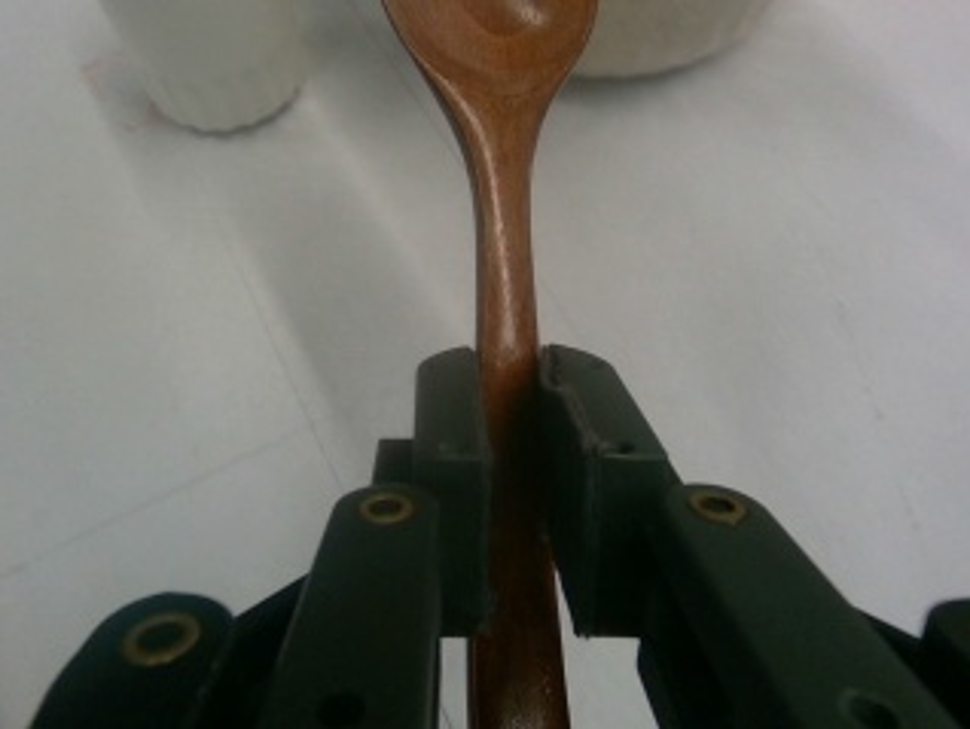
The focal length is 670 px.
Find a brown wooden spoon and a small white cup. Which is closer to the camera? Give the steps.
Brown wooden spoon: pixel (492, 50), depth ≈ 10.4 cm
Small white cup: pixel (221, 53), depth ≈ 22.3 cm
Compare the depths: 10.4 < 22.3
Closer to the camera: brown wooden spoon
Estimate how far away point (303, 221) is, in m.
0.243
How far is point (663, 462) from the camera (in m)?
0.073
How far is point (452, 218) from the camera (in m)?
0.244
